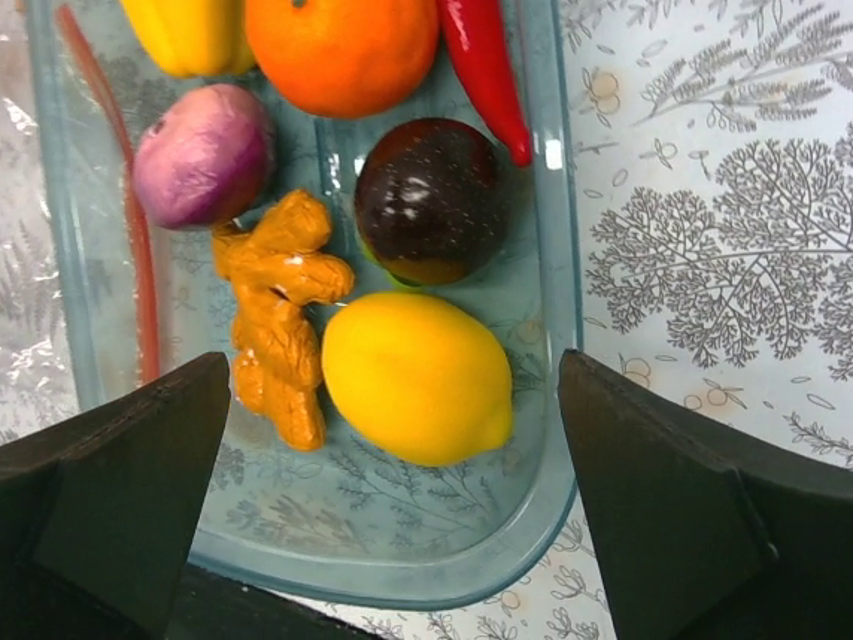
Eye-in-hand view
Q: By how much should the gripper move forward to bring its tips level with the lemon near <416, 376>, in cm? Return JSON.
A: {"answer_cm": 3.3}
